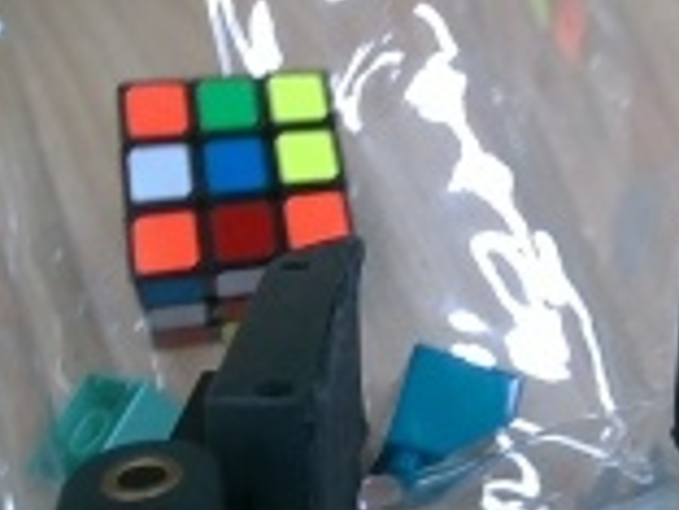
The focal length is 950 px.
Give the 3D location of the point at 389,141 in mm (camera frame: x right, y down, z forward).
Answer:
(18, -38, 318)

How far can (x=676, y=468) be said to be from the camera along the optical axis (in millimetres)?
282

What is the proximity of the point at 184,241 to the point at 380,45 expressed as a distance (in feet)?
0.429

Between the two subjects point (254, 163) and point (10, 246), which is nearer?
point (254, 163)

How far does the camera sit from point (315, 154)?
0.247m

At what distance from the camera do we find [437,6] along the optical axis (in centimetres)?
34.2

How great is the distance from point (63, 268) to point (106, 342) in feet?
0.088

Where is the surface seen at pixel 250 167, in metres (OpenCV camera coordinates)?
(-0.022, -0.022, 0.244)

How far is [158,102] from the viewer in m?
0.249

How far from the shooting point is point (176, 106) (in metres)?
0.249

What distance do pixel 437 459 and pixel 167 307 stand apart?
8.1 centimetres

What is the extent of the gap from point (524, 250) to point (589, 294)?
0.026 metres

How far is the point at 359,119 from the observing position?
0.320 m

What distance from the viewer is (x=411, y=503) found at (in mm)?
271

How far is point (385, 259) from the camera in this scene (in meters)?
0.301

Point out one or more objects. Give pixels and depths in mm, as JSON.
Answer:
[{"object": "cube", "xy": [241, 198], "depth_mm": 241}, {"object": "blue brick", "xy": [450, 416], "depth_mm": 251}]

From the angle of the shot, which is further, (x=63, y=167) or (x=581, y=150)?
(x=581, y=150)

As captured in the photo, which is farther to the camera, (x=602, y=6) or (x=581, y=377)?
(x=602, y=6)
